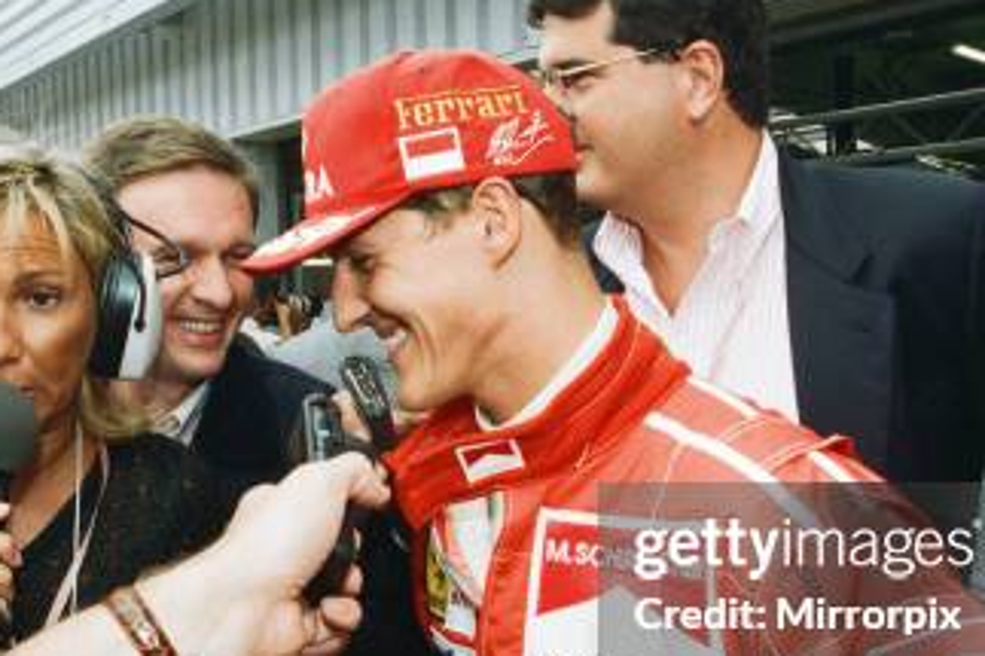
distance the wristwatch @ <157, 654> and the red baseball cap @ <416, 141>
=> 16.2 inches
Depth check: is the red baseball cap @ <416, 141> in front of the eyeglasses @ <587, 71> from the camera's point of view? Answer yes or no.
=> yes
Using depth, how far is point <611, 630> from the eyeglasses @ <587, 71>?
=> 24.9 inches
